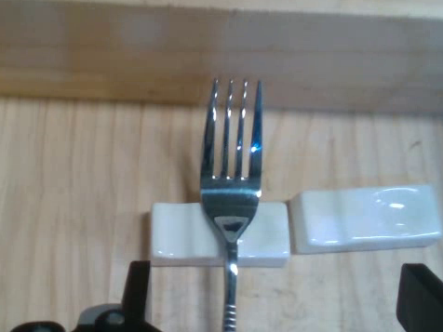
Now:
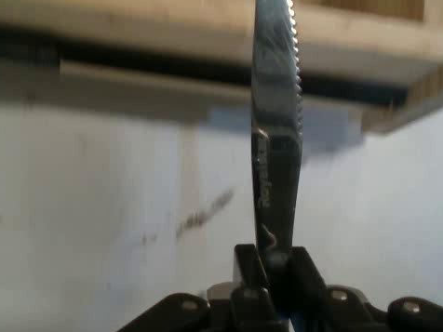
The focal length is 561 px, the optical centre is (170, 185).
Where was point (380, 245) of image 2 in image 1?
out of view
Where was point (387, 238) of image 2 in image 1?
out of view
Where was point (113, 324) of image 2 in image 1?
out of view
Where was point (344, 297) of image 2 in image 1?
on the gripper
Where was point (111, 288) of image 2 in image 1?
out of view
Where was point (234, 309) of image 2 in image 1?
on the gripper
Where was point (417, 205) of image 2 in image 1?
out of view
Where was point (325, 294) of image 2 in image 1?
on the gripper
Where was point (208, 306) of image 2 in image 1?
on the gripper
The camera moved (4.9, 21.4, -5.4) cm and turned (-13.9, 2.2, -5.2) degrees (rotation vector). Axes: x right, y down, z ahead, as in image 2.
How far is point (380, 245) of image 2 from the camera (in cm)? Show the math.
Same point in image 1: out of view, so can't triangulate
Estimated depth ≈ 35.7 cm
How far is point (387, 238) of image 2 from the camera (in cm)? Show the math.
Same point in image 1: out of view, so can't triangulate
Estimated depth ≈ 35.8 cm
